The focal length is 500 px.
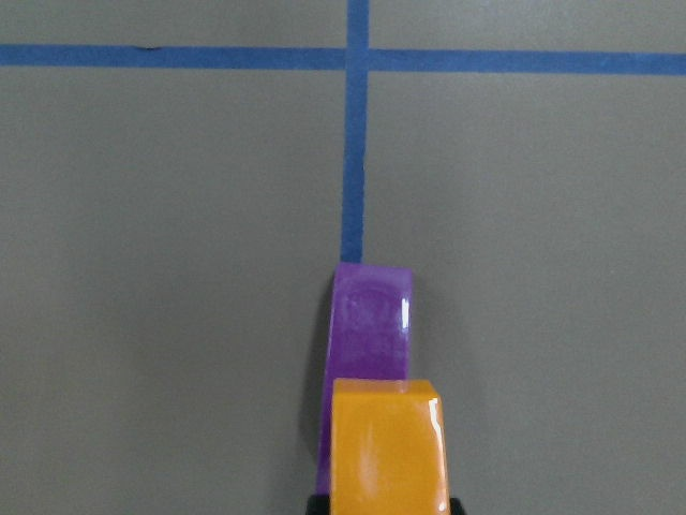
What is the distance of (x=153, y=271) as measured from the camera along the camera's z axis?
0.223 meters

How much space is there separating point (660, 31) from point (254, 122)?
0.611 feet

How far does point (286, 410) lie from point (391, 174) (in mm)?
115

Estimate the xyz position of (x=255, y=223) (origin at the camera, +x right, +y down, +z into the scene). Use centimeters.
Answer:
(-4.0, -1.4, 22.3)

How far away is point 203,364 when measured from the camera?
22.2 cm

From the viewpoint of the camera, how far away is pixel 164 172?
0.224 meters

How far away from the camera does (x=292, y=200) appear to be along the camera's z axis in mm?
223

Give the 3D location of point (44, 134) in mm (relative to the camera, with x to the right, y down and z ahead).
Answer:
(-137, -55, 226)

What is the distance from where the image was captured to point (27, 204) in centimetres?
22.5

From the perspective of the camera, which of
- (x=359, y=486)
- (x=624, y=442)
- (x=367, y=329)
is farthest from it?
(x=624, y=442)

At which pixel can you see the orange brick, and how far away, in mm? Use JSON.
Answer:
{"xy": [386, 444], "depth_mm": 147}

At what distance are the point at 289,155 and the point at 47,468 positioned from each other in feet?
0.585

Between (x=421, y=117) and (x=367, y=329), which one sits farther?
(x=421, y=117)

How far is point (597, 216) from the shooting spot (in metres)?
0.219

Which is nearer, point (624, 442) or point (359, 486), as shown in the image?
point (359, 486)

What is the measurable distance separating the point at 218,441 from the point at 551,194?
0.184 metres

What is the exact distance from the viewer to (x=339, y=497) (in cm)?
14.2

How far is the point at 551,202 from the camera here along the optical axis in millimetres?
220
